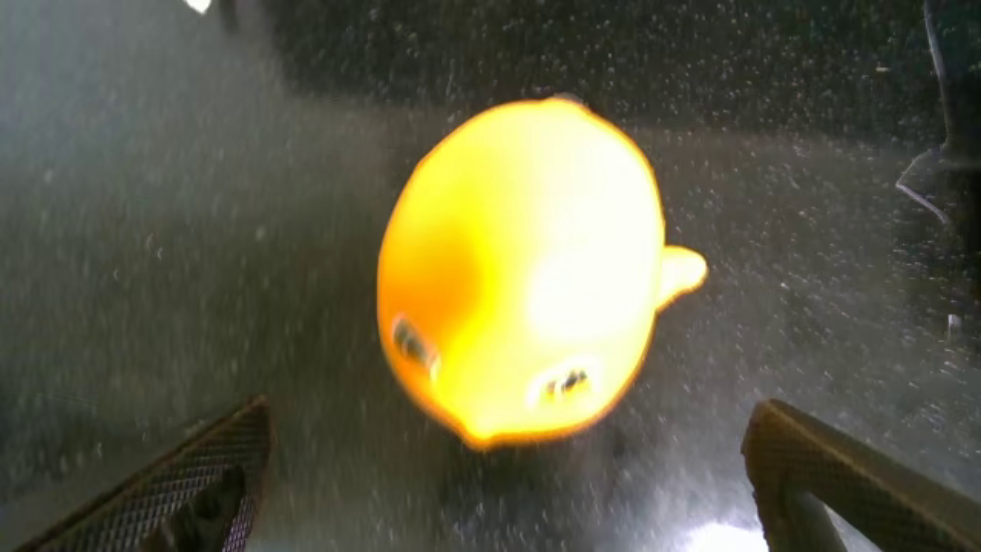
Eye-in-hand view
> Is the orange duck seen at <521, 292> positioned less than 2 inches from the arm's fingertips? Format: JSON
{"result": true}
